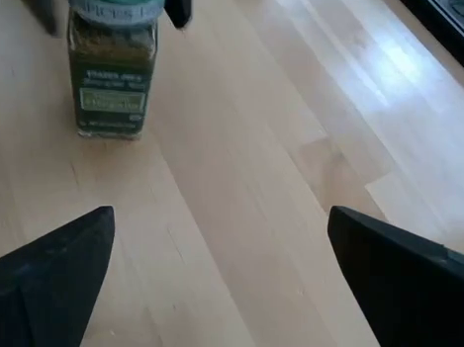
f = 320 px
[request] Which way should the camera pan to bring the green jar at pixel (114, 9) to the centre of the view, right or left?
[reply] left
[request] If air were blown at the green jar at pixel (114, 9) from the photo's middle outward, which way would the green jar at pixel (114, 9) be pushed, left or right?
[reply] left
